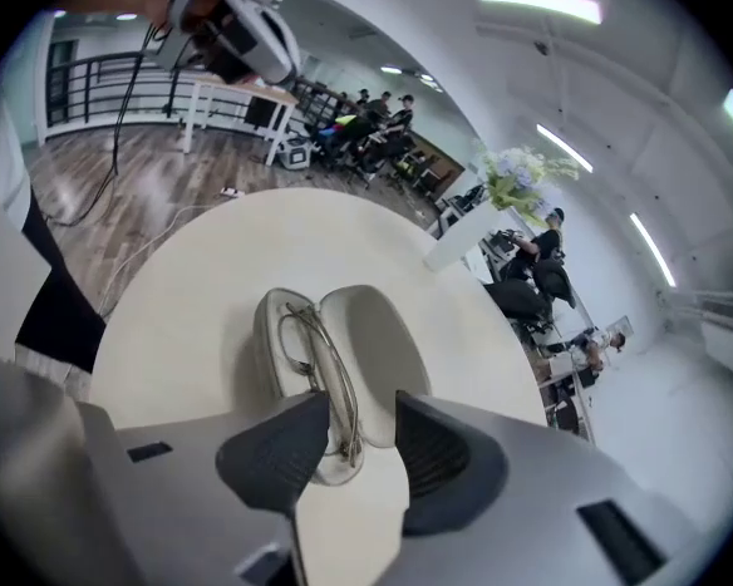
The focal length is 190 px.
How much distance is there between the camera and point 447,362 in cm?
29.9

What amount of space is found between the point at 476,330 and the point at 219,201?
165.3cm

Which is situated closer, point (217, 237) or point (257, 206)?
point (217, 237)

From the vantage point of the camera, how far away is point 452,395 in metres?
0.259

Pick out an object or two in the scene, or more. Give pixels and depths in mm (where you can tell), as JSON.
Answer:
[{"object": "open case", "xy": [377, 326], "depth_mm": 192}, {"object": "glasses", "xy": [331, 353]}]

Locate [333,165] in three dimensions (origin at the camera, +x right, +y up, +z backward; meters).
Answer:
(-0.473, 1.844, -2.421)

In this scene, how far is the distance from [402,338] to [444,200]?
17.542 ft

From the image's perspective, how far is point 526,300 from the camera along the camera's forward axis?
62.5 cm

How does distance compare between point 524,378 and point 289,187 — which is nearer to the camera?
point 524,378

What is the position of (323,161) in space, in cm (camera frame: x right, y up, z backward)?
(-60.2, 185.5, -233.3)

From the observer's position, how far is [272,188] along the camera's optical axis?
149.9 cm

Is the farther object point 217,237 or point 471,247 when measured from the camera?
point 471,247

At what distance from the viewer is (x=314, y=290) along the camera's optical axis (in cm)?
23.6

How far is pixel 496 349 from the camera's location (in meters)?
0.446

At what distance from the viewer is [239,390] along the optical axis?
0.128m

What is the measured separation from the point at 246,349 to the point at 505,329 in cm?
74.7

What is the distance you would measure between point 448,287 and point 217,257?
0.489m

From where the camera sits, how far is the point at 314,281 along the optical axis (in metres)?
0.244
